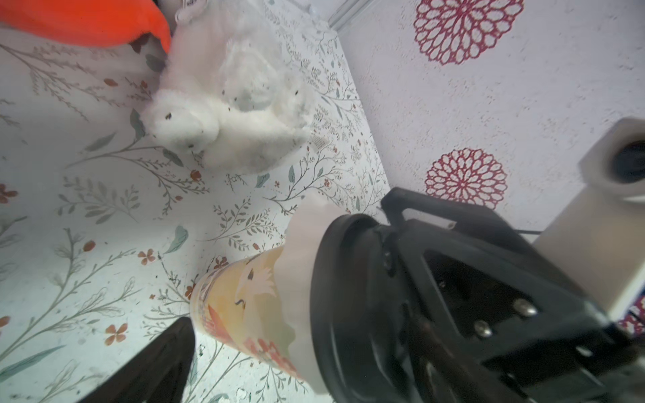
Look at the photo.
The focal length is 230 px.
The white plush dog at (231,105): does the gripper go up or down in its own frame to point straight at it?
The gripper should go up.
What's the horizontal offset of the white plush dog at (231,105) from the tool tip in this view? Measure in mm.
It comes to 58 mm to the left.
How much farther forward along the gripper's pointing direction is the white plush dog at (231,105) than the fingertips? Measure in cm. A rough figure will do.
About 12 cm.
